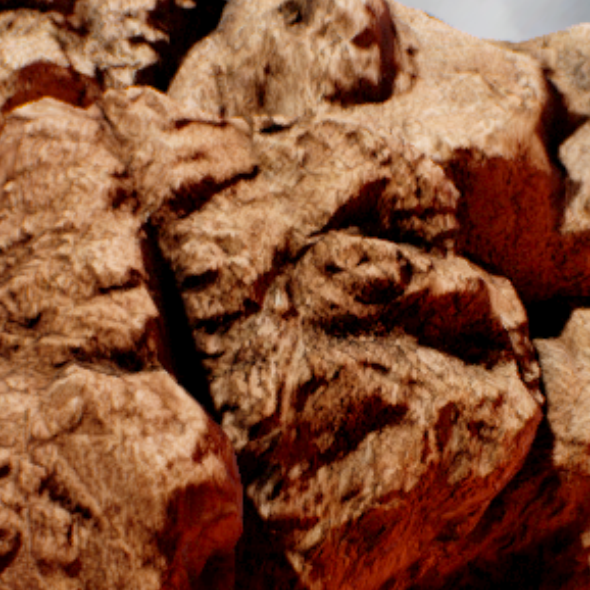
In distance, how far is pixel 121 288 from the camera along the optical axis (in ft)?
26.3

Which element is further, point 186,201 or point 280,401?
point 186,201

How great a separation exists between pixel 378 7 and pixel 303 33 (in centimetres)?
142

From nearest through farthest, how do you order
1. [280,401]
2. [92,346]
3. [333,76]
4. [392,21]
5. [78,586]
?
[78,586] → [92,346] → [280,401] → [333,76] → [392,21]

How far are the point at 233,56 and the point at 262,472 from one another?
887 cm

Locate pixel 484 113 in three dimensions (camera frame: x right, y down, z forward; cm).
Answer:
(309, -285, 1078)

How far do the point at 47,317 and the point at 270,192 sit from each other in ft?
11.1

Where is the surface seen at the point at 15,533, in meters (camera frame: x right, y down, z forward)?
(-3.07, 2.66, 7.14)

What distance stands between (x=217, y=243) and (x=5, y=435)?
11.3ft

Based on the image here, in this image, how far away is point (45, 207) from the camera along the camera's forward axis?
8.76 metres

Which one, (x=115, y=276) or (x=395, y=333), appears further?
(x=395, y=333)

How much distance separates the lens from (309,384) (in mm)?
8531

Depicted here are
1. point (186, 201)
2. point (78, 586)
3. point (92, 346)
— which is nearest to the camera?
point (78, 586)

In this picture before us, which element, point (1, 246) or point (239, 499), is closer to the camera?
point (239, 499)

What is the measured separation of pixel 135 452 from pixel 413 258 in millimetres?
4745

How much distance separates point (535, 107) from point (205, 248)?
624 cm

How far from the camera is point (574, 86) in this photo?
11.8 metres

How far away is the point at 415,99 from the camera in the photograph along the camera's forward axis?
453 inches

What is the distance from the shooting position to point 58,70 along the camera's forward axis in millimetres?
13862

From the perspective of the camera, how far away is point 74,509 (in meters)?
6.98

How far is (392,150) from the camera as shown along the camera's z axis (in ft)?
31.7

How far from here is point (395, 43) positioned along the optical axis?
11.7 metres

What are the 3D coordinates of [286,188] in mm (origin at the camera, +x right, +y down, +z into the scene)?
(-78, -1433, 9527)
